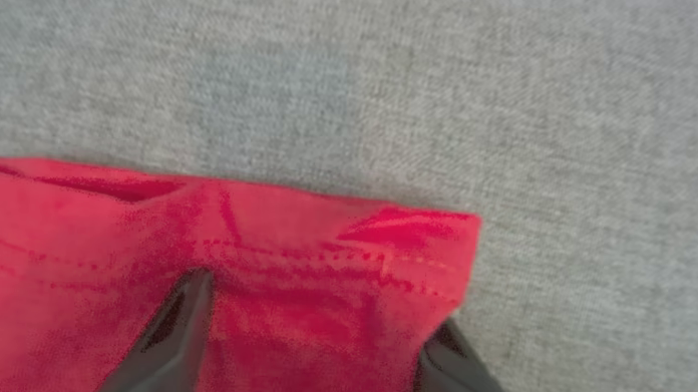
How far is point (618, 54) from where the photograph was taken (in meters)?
0.129

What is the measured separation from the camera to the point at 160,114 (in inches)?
4.64

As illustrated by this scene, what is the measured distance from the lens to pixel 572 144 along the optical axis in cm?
12.5

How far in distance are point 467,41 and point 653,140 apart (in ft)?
0.163

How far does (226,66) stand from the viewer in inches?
4.76

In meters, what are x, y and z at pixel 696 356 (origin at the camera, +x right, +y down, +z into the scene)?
(0.080, 0.037, 0.121)

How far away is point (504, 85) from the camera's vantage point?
4.96 inches

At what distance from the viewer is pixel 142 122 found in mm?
117

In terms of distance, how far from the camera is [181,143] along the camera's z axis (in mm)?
117

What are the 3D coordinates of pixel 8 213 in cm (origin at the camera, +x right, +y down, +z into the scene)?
(-7.7, 0.3, 10.1)

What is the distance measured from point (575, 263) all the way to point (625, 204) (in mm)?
18

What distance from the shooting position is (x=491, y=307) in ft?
0.388

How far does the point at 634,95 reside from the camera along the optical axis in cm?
12.8

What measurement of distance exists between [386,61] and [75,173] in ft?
0.262

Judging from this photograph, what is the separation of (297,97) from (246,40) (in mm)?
19

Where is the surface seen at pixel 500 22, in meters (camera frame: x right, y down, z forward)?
(0.036, -0.042, 0.128)

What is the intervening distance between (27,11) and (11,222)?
55 mm
